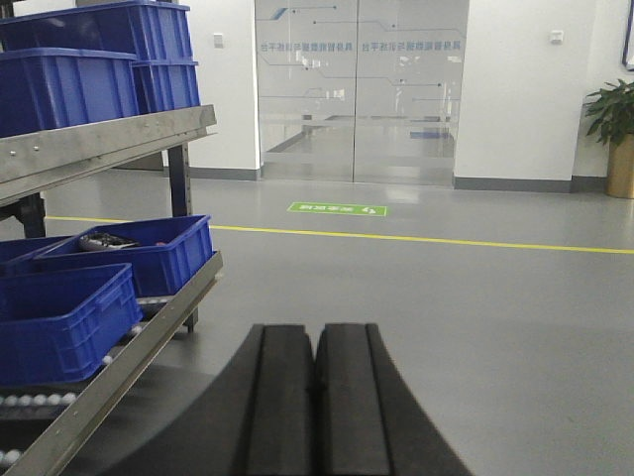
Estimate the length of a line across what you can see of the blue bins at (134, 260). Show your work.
Physical size ≈ 56.3 cm
Opposite edges: (41, 269), (213, 253)
Apparent size = √((213 − 41)² + (269 − 253)²) = 173 px
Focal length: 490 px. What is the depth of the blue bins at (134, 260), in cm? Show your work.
Distance = focal length × physical size / apparent size = 490 × 56.3 / 173 = 159.5 cm
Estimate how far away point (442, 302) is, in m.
2.27
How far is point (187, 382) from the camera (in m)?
1.70
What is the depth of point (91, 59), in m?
1.17
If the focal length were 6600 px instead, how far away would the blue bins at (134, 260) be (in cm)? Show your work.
Distance = focal length × physical size / apparent size = 6600 × 56.3 / 173 = 2147.9 cm
